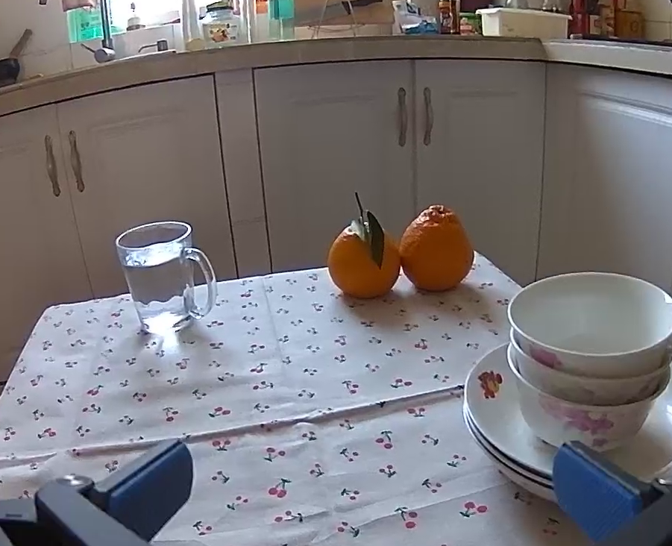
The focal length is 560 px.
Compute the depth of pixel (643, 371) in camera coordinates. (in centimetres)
Pixel (643, 371) sits about 27.5 cm away.
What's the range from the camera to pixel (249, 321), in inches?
20.5 in.
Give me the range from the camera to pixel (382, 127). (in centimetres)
It's 130.6 cm away.
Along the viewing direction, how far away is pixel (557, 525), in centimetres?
About 26.2 cm from the camera.
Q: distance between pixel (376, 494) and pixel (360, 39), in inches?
Roughly 43.2 in.
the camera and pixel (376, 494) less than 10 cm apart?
no
